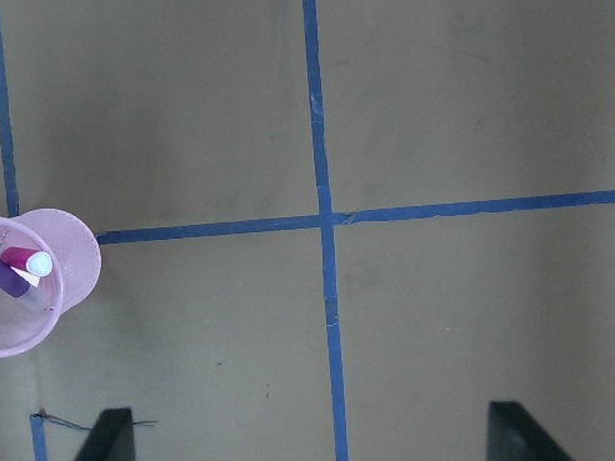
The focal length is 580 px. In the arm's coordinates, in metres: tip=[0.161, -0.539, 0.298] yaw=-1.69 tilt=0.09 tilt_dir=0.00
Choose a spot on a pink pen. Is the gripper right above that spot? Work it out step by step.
Pink pen: pixel (34, 261)
Spot straight below the gripper: (284, 273)
Error right in the picture ≈ -0.155 m
Error up in the picture ≈ 0.025 m
Picture right, in the arm's axes = (cos(yaw), sin(yaw)) = (cos(-1.69), sin(-1.69)) = (-0.119, -0.993)
Picture up, in the arm's axes = (-sin(yaw), cos(yaw)) = (0.993, -0.119)
Move = error right × picture right + error up × picture up = -0.155 × (-0.119, -0.993) + 0.025 × (0.993, -0.119) = (0.043, 0.151) m
Target = tip + move = (0.161, -0.539) + (0.043, 0.151) = (0.204, -0.388) m
Length of the move = √(0.043² + 0.151²) = 0.157 m
Lined up (within 0.02 m)? 0.157 ≥ 0.02, so no
